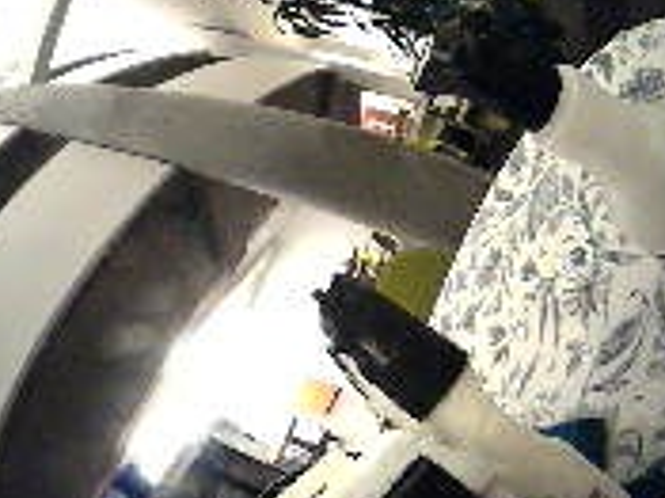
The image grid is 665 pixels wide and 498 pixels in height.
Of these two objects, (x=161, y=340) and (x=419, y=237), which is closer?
(x=419, y=237)

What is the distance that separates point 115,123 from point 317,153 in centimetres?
171.1

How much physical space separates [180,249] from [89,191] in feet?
2.894

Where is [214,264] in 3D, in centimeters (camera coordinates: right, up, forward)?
(-123.2, -16.6, 289.3)

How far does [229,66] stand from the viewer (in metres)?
3.203

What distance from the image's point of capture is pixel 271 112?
5.669 feet

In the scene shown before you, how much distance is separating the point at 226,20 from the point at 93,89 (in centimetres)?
298.0

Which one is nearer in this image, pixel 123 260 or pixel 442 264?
pixel 442 264

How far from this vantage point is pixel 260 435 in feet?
13.771

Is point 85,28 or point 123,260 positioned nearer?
point 123,260

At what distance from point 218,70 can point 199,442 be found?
16.451ft

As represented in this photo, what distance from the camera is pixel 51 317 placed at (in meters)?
1.177

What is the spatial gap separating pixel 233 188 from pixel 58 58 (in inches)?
122.85

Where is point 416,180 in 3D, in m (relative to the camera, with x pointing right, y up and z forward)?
(0.504, 0.401, 1.700)

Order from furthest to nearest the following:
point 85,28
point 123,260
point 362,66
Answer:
point 362,66 → point 85,28 → point 123,260

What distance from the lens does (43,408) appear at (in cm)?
116.7

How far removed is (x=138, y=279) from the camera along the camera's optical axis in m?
1.857

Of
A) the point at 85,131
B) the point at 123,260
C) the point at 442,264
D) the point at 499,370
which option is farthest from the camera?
the point at 85,131

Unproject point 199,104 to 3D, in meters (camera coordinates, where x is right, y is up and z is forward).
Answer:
(-0.893, 1.015, 1.741)

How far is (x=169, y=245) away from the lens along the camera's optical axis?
207.9cm

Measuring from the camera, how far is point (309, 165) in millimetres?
1755

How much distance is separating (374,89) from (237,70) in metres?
2.146

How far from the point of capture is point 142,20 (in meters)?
3.063
